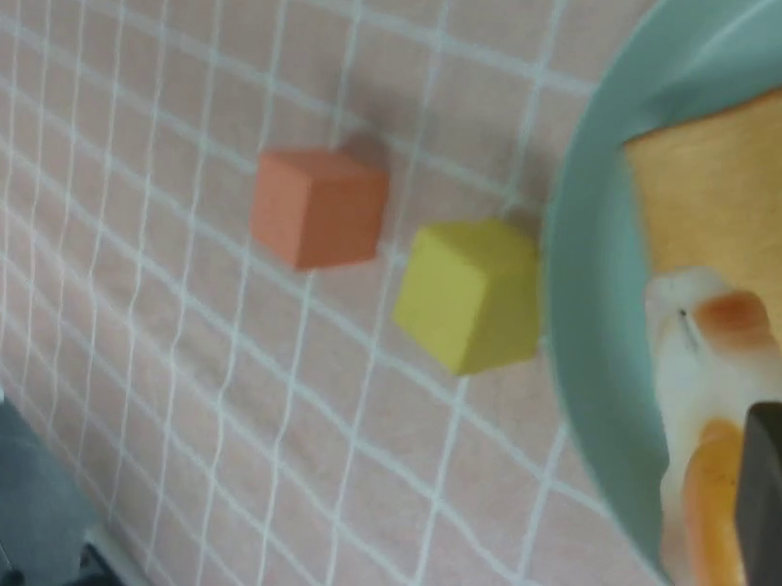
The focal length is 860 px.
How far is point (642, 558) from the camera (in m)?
0.236
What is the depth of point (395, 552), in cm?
34.5
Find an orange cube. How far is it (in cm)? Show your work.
Location: (319, 191)
Endpoints: (253, 202), (382, 218)
Span in the image = sqrt((382 - 253)**2 + (218 - 202)**2) = 130 px
True span ~ 4.8 cm
Distance = focal length * true span / span in the image = 860 * 4.8 / 130 = 31.8 cm
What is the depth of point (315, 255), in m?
0.316
